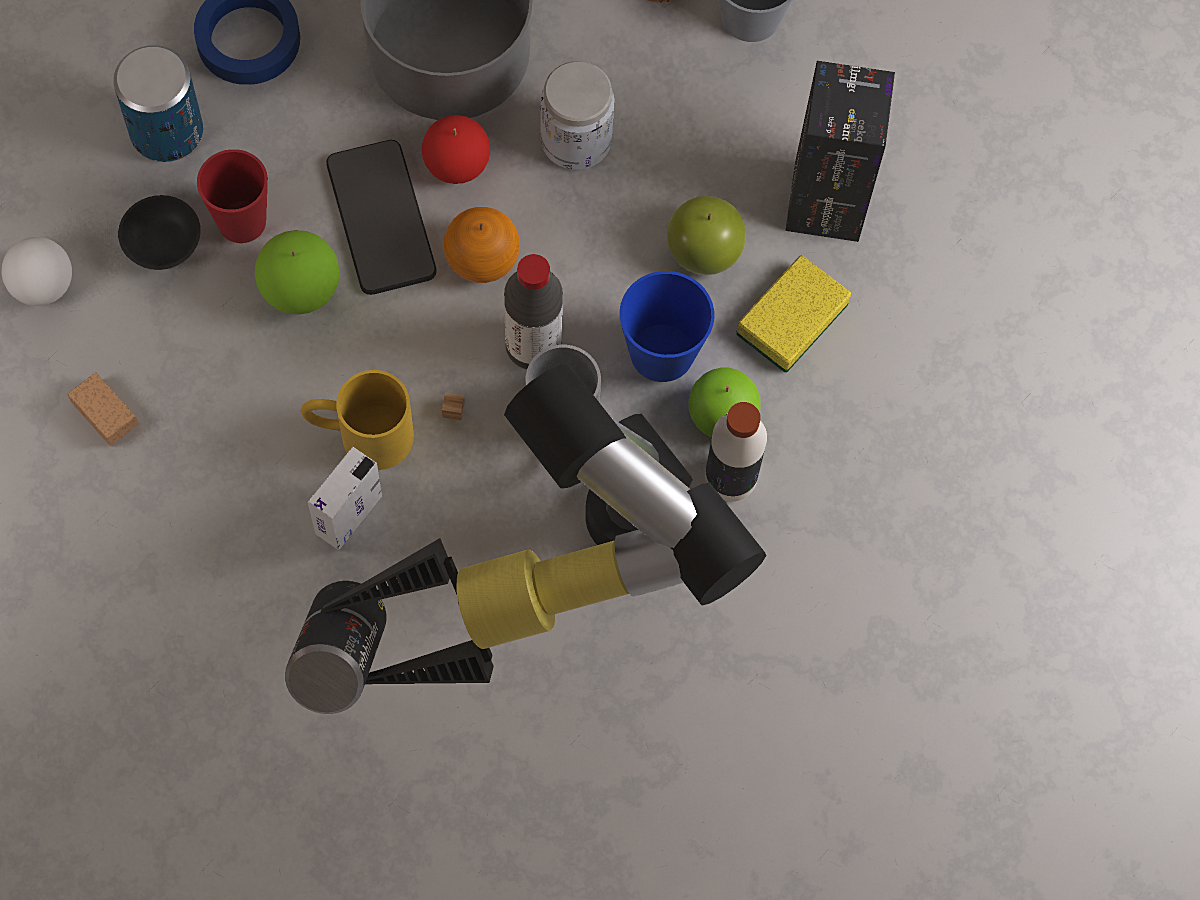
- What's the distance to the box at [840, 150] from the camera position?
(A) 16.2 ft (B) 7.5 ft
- (B) 7.5 ft
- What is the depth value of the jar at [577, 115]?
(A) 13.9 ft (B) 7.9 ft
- (B) 7.9 ft
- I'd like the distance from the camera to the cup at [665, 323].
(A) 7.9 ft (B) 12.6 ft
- (A) 7.9 ft
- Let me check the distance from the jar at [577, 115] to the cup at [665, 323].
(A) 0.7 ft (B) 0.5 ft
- (A) 0.7 ft
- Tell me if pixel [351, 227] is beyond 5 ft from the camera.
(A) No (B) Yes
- (B) Yes
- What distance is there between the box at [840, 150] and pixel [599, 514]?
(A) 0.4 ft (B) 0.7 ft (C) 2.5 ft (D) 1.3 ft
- (D) 1.3 ft
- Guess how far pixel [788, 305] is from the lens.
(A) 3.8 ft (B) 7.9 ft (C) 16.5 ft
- (B) 7.9 ft
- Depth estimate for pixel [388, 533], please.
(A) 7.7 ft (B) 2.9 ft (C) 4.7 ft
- (A) 7.7 ft
